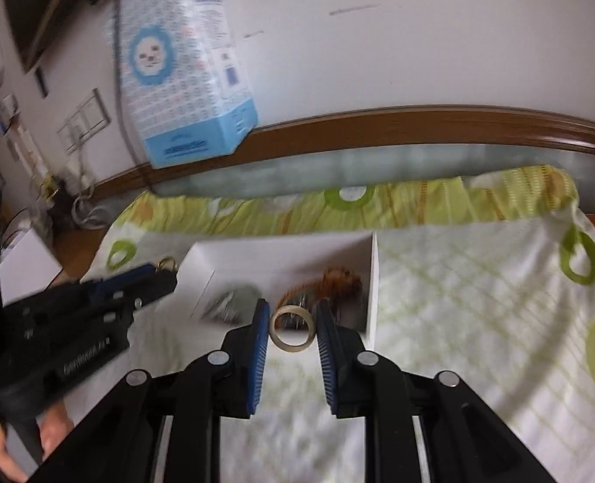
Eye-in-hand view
distance camera the point at x=155, y=105
Answer: 269 mm
distance camera the point at x=292, y=88
Answer: 296 mm
distance camera the point at x=212, y=333
Answer: 197 mm
